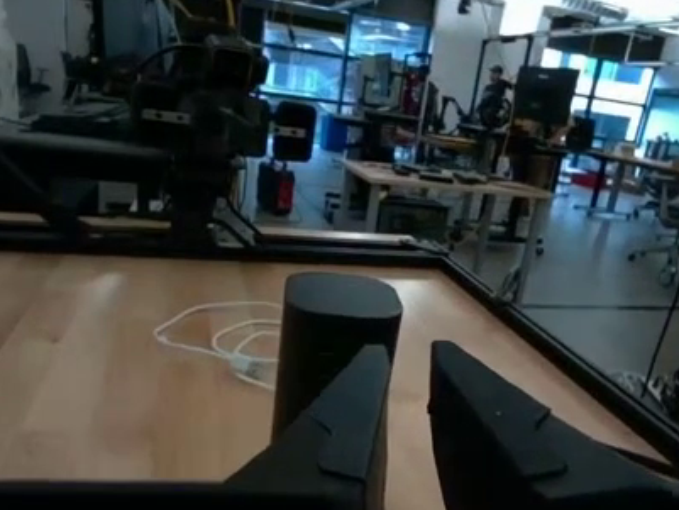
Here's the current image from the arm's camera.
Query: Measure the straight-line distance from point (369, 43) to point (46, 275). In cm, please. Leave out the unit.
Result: 523.3
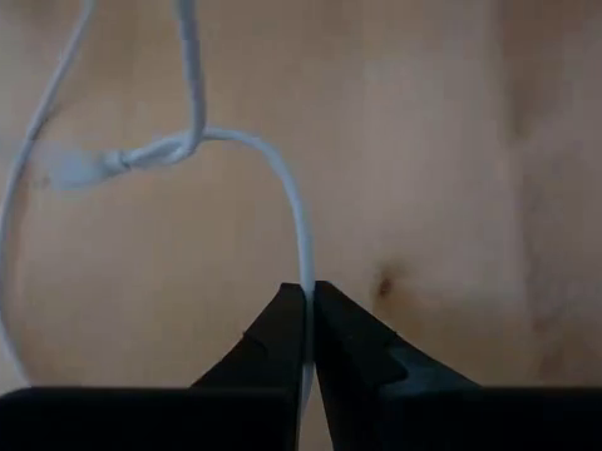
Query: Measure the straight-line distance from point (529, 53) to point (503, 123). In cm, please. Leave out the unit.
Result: 2.5
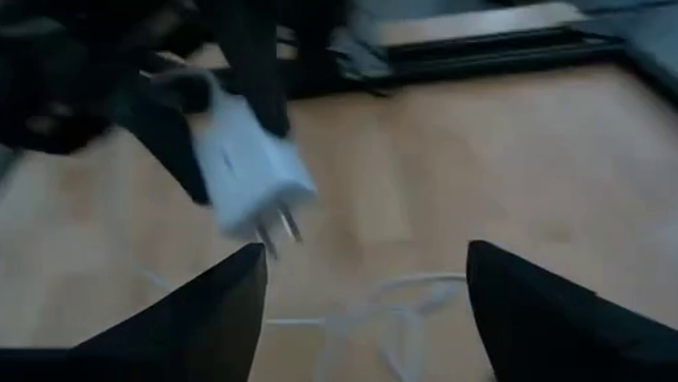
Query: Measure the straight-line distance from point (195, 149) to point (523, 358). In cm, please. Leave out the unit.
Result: 14.1
